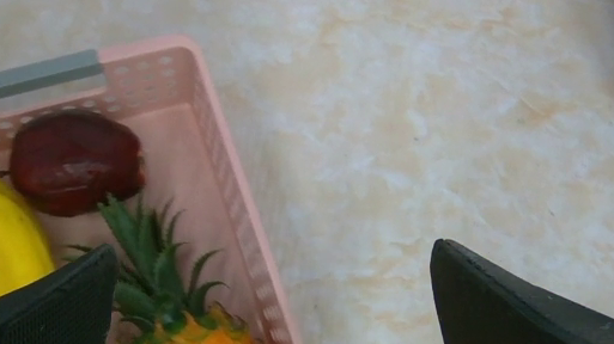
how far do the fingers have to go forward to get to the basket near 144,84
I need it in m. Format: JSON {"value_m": 0.211}
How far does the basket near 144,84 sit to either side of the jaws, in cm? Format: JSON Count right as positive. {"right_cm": -9.5}
